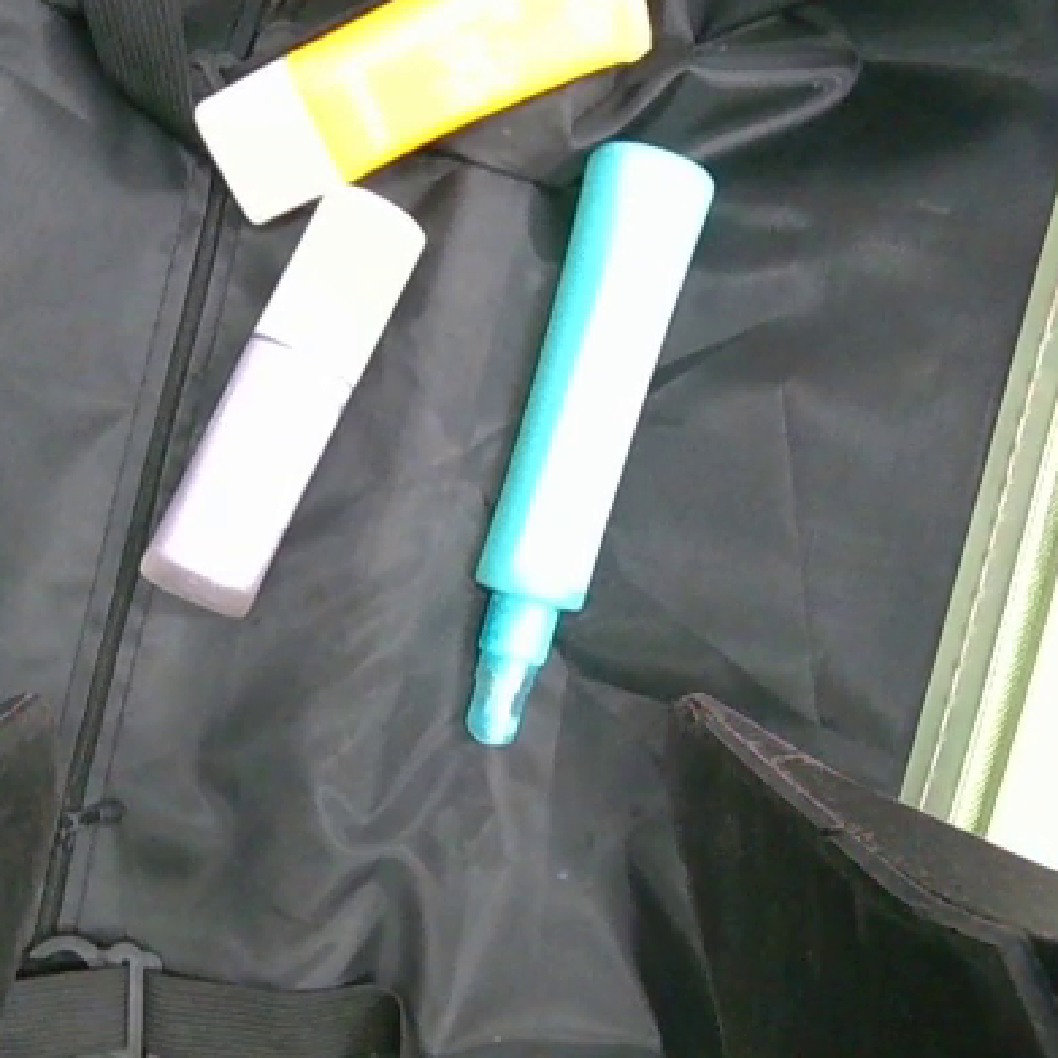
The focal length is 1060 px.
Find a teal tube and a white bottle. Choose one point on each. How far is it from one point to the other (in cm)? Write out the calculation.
Teal tube: pixel (645, 193), depth: about 29.6 cm
White bottle: pixel (331, 307), depth: about 27.9 cm
Offset across the image: about 9.4 cm
Depth offset = 29.6 - 27.9 = 1.7 cm
Straight-line distance = sqrt(offset across the image^2 + depth offset^2) = sqrt(9.4^2 + 1.7^2) = 9.6 cm
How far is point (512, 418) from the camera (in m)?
0.311
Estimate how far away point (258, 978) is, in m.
0.294
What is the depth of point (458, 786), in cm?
31.5
